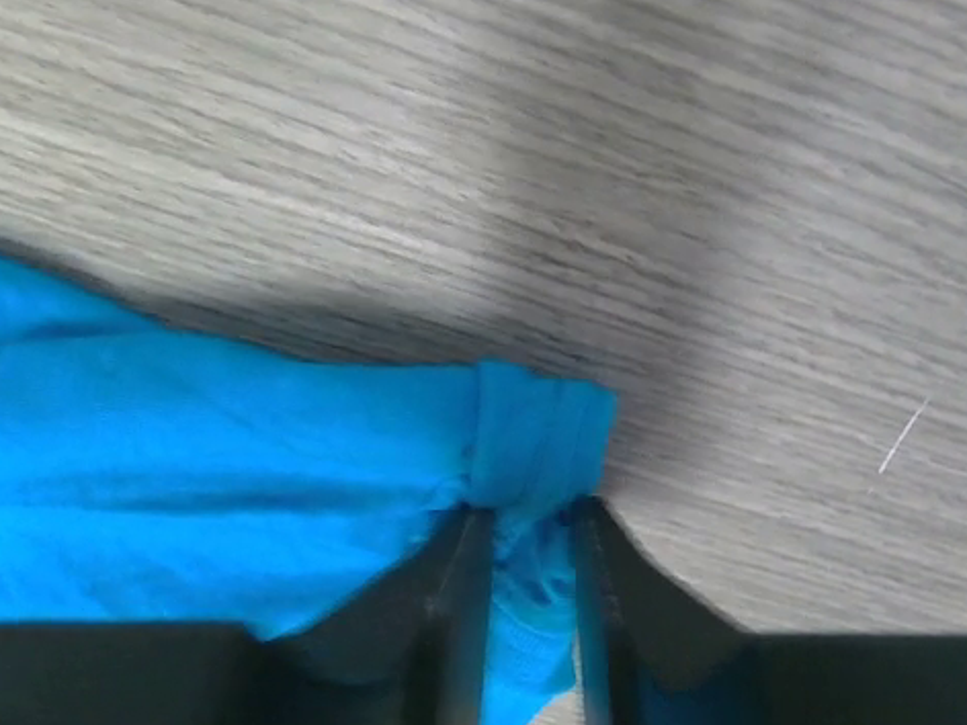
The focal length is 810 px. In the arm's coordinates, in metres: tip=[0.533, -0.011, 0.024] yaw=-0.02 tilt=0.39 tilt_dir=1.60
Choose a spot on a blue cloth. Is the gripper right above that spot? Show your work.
Blue cloth: pixel (99, 463)
Spot straight below the gripper: (530, 507)
Error right in the image ≈ -0.077 m
Error up in the image ≈ 0.010 m
Image right, in the arm's axes = (cos(yaw), sin(yaw)) = (cos(-0.02), sin(-0.02)) = (1.000, -0.020)
Image up, in the arm's axes = (-sin(yaw), cos(yaw)) = (0.020, 1.000)
Move = error right × image right + error up × image up = -0.077 × (1.000, -0.020) + 0.010 × (0.020, 1.000) = (-0.077, 0.012) m
New position = tip + move = (0.533, -0.011) + (-0.077, 0.012) = (0.456, 0.001) m
Distance to move = √((-0.077)² + 0.012²) = 0.078 m
Lined up (within 0.02 m)? 0.078 ≥ 0.02, so no
